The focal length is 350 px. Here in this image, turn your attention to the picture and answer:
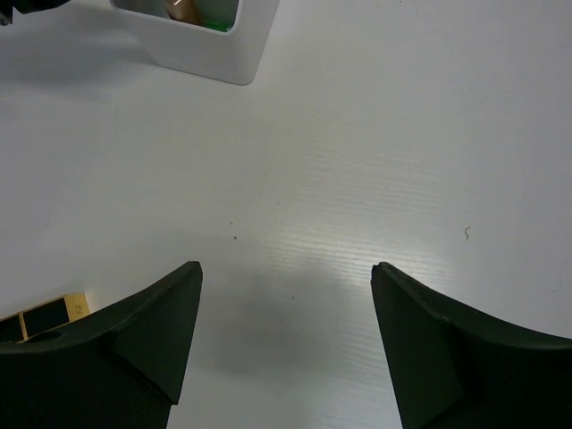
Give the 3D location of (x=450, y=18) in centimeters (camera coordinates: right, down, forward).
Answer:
(13.8, -17.5, 30.3)

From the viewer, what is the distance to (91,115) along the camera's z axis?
304mm

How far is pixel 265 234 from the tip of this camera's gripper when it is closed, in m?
0.135

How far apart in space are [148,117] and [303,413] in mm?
271

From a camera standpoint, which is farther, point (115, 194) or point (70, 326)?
point (115, 194)

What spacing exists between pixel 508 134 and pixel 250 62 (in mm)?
218

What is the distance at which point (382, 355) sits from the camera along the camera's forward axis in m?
0.265

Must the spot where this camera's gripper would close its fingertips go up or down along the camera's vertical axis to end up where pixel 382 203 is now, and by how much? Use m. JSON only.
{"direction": "up", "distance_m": 0.034}

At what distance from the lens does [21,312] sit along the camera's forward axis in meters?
0.263

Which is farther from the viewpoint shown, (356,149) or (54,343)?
(356,149)

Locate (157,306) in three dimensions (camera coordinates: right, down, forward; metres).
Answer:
(-0.039, 0.025, 0.101)

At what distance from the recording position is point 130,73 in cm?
30.8

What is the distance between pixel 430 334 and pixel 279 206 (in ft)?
0.672

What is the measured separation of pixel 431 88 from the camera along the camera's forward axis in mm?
294

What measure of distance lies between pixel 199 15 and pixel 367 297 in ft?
0.836

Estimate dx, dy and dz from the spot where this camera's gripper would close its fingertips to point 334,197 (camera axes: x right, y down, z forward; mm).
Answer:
(37, -38, 135)

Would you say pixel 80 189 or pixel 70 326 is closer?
pixel 70 326

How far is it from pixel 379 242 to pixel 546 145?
0.521 ft

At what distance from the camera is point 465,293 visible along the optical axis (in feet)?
0.882

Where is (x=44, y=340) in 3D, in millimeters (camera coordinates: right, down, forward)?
(-51, 25, 72)

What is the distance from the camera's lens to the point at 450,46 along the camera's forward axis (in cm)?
29.9

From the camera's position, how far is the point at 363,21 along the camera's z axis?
306mm

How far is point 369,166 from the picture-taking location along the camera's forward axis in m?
0.287

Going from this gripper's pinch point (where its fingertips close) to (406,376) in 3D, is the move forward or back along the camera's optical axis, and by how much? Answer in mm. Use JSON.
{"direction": "back", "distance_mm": 41}

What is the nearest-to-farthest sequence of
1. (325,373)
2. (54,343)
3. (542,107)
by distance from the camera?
(54,343) → (325,373) → (542,107)

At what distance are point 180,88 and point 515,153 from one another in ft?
0.935

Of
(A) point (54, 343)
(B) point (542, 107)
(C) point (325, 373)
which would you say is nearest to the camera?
(A) point (54, 343)
